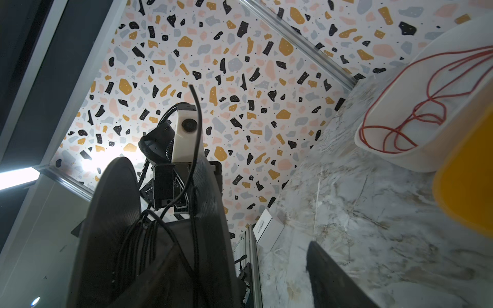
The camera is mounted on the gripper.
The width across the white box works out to 8.7 centimetres.
